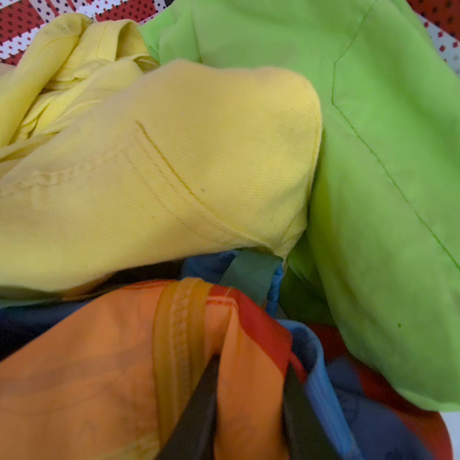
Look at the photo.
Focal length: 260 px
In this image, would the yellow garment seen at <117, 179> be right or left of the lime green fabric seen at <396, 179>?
Left.
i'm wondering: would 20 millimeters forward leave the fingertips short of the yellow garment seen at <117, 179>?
Yes.
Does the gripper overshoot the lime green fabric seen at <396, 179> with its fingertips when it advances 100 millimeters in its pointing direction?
Yes.
